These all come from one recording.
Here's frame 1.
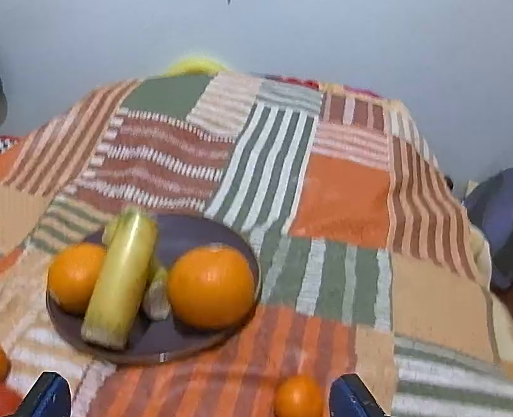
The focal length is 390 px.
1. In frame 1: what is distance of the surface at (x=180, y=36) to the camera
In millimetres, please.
1269
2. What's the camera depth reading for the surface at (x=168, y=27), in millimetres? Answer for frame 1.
1255
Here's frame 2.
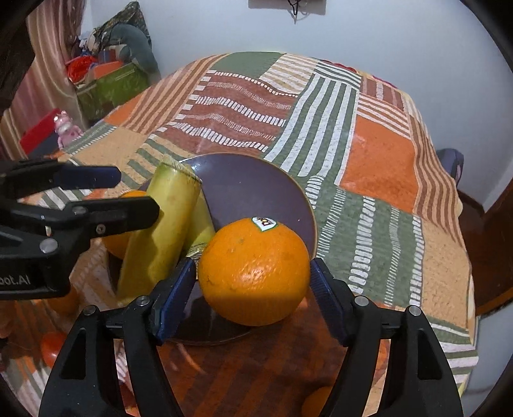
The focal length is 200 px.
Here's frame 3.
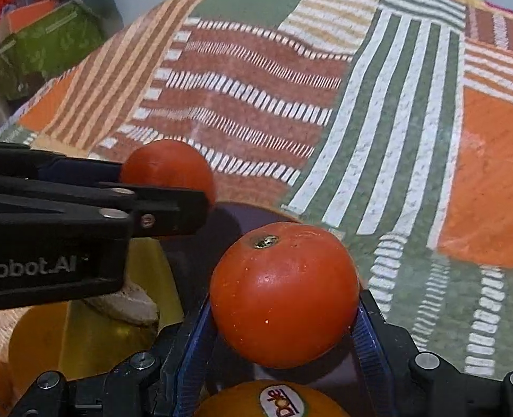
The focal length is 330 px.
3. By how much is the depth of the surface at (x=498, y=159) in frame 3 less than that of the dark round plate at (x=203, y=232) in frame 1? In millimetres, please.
195
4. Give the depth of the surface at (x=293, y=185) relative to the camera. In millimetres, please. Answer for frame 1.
497
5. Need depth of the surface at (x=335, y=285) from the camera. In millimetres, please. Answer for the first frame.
345
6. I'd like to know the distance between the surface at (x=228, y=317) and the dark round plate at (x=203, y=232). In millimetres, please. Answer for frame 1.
132
